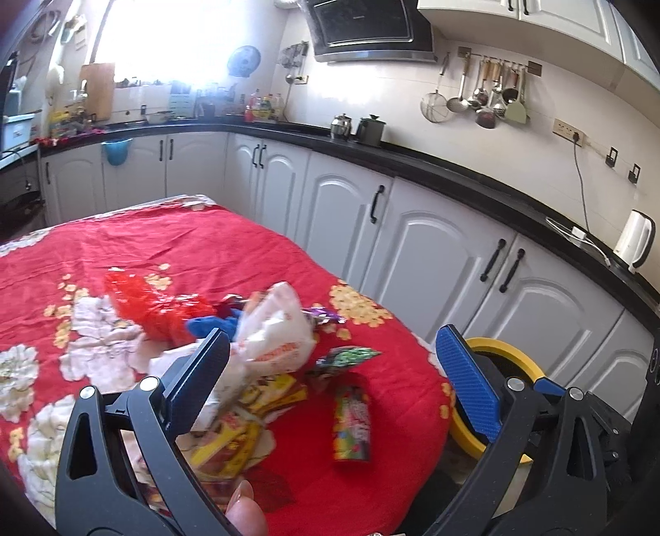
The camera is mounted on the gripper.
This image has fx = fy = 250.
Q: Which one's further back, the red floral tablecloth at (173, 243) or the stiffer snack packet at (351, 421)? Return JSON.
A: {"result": "red floral tablecloth"}
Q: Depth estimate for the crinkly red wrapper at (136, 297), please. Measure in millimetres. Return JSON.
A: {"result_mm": 206}
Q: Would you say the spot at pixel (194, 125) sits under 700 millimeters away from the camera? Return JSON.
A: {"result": false}
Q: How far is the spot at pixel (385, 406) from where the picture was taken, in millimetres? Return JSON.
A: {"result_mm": 226}
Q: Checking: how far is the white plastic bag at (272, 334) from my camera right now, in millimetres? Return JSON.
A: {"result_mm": 198}
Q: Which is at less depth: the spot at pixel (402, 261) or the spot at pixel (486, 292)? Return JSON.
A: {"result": "spot at pixel (486, 292)"}
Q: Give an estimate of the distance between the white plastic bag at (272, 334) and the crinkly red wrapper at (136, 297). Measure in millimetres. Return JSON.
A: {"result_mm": 155}
